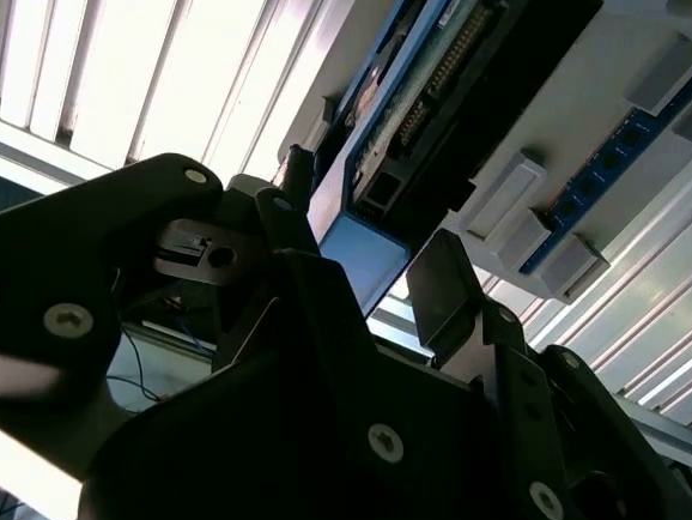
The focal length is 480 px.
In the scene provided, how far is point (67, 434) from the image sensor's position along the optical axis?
0.199ft

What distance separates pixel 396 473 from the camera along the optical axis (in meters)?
0.062

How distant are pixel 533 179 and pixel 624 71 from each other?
68 millimetres

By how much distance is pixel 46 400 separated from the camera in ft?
0.199

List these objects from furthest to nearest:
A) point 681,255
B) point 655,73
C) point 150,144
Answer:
point 681,255, point 150,144, point 655,73

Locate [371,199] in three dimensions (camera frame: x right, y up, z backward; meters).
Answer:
(0.006, 0.015, -0.119)

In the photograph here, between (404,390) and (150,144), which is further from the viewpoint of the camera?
(150,144)

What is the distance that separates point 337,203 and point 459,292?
40 millimetres

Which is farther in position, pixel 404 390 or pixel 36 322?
pixel 404 390

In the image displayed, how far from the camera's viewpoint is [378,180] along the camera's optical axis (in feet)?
0.380

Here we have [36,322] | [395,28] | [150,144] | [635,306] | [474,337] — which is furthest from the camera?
[635,306]

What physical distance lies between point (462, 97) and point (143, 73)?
206 mm

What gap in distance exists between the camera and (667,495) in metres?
0.086

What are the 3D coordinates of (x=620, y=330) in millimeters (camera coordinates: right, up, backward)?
(198, -50, -346)

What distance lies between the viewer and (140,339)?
1.218 m

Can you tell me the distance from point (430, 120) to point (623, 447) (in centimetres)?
7.9

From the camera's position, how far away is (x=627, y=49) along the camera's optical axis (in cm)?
23.3

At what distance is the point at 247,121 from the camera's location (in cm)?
26.2

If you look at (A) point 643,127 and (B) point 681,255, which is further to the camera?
(B) point 681,255

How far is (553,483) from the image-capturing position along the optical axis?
7.2 cm

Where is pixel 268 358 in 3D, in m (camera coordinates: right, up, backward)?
(-0.013, -0.016, -0.077)

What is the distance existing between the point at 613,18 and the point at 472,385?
219mm

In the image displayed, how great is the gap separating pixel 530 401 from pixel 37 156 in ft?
0.976
